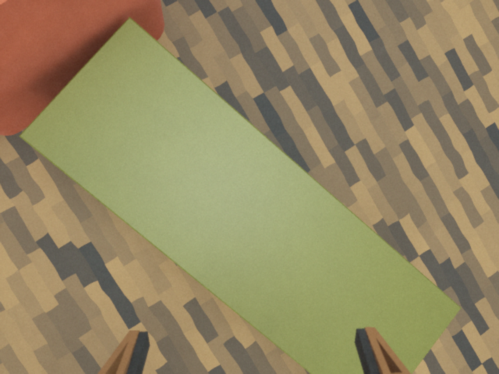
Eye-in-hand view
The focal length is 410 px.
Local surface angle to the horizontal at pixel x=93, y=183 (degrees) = 0
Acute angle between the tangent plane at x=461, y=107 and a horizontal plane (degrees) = 0
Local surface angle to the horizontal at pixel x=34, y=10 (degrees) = 90
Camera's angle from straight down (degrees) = 8
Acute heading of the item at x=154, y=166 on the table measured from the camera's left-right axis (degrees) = 40
